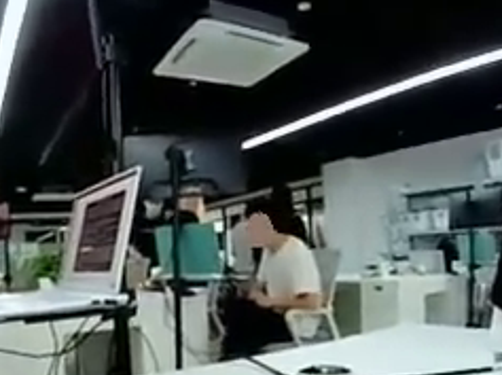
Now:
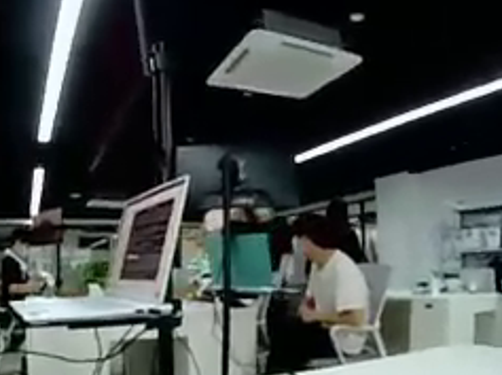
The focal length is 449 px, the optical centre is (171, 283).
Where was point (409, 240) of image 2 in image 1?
[357, 224]
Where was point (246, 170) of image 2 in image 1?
[194, 159]
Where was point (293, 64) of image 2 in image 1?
[240, 53]
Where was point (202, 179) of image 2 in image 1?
[150, 169]
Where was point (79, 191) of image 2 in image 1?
[24, 185]
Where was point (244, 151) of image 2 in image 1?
[190, 140]
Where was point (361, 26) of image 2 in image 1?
[308, 15]
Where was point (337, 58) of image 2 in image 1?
[285, 46]
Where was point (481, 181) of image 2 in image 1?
[429, 165]
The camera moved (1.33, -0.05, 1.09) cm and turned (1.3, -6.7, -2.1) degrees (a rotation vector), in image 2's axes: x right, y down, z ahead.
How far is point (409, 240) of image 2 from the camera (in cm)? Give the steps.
Same point in image 1: (357, 224)
Lens distortion: too large to triangulate
Depth by eye: about 506.9 cm
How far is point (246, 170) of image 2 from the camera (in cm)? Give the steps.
Same point in image 1: (194, 159)
Lens distortion: small
With the camera's turn undone = (194, 159) rotated by (-1.3, 6.7, 2.1) degrees = (251, 170)
Shift in x = 251 - 246 = 5 px, too small to triangulate
Depth by eye: about 214.1 cm
